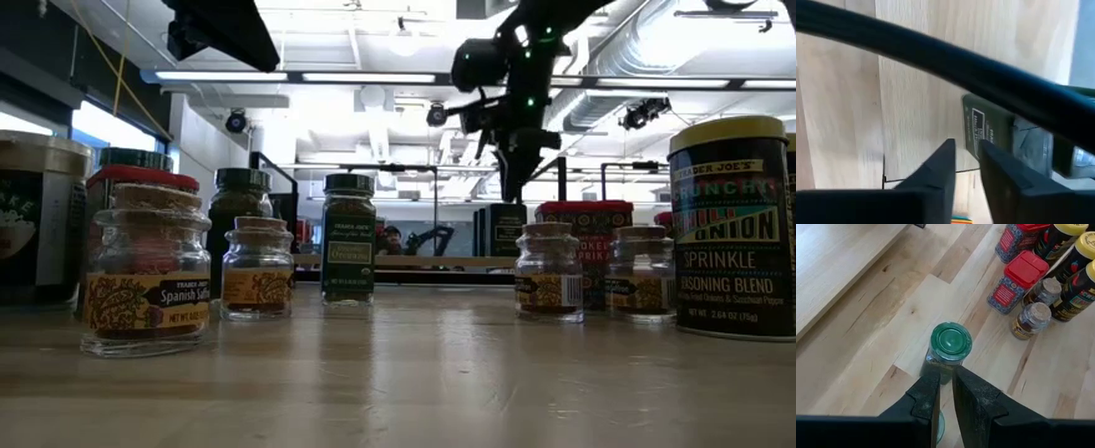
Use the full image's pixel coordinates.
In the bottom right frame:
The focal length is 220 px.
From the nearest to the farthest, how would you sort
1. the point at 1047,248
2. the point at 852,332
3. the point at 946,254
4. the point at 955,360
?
the point at 955,360 < the point at 852,332 < the point at 1047,248 < the point at 946,254

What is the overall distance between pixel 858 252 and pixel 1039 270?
281 millimetres

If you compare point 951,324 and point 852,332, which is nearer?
point 951,324

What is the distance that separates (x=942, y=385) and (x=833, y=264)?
247mm

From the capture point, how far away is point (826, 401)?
273 millimetres

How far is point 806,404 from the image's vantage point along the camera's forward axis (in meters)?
0.266

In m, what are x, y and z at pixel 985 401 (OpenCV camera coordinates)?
(0.012, 0.021, 0.069)

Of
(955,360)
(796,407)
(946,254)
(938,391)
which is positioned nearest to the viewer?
(938,391)

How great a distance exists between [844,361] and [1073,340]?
14.90 inches

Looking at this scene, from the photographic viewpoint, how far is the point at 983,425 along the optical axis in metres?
0.066

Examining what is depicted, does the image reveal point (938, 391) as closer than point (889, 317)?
Yes

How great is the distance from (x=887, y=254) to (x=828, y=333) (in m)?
0.187

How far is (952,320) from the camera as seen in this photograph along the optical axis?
36.5 centimetres

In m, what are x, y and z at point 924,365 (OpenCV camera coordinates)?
(-0.028, 0.038, 0.281)

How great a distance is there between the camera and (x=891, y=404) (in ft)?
0.946

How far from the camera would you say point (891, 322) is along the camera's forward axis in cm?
34.1

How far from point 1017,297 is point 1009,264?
0.052m

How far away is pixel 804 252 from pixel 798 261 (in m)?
0.020

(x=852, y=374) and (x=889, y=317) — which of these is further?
(x=889, y=317)

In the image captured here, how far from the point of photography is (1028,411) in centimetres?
6.4

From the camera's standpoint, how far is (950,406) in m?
0.303

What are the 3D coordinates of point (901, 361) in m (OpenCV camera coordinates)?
(-0.067, 0.039, 0.316)

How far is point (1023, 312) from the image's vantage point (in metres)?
0.341
